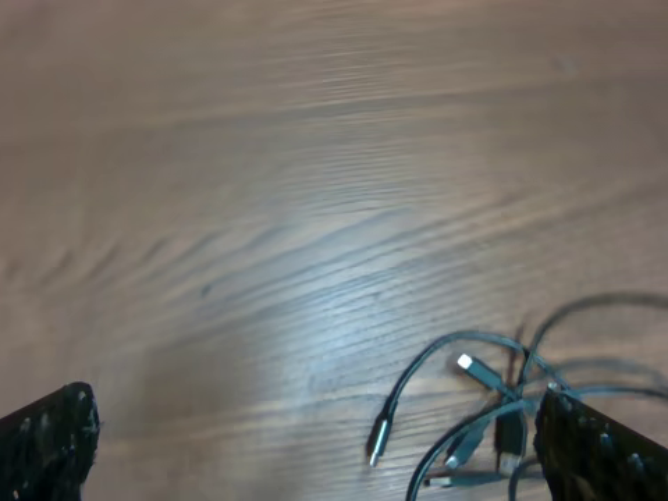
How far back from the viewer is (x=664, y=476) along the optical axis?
0.063m

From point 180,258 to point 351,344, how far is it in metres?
0.131

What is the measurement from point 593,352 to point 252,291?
24.8 cm

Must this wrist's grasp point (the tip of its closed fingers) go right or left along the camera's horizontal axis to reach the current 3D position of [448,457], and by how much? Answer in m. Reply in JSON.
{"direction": "right", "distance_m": 0.078}

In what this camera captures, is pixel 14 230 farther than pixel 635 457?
Yes

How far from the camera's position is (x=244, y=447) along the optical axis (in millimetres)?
282

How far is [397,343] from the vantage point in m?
0.312

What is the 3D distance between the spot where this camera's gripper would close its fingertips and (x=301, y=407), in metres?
0.209

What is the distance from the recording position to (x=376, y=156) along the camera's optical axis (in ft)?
1.140

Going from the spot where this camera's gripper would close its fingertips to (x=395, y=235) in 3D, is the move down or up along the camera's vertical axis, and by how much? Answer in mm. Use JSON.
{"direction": "up", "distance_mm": 45}

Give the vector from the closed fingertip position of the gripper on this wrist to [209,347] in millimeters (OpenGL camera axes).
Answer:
(-79, -30, -199)

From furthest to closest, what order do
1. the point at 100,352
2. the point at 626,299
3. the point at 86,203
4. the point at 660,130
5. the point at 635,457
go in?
the point at 660,130
the point at 626,299
the point at 86,203
the point at 100,352
the point at 635,457

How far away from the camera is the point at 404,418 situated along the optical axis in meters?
0.299

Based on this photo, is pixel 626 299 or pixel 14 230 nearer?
pixel 14 230

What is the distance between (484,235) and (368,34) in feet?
0.632

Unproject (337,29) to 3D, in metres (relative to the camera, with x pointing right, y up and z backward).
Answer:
(0.003, 0.183, -0.374)

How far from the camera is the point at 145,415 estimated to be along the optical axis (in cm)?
27.9

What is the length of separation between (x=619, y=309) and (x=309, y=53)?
311mm

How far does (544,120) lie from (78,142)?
364 millimetres

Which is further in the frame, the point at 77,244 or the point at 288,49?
the point at 288,49

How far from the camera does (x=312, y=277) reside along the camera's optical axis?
316mm

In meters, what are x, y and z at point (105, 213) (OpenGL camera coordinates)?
(-0.158, 0.025, -0.309)

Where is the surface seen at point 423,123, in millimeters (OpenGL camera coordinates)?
(71, 101, -361)

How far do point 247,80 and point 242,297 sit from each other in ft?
0.559

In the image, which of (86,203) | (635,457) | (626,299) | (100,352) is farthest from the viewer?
(626,299)

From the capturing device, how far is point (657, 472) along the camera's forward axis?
2.54 inches

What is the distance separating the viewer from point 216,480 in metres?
0.275
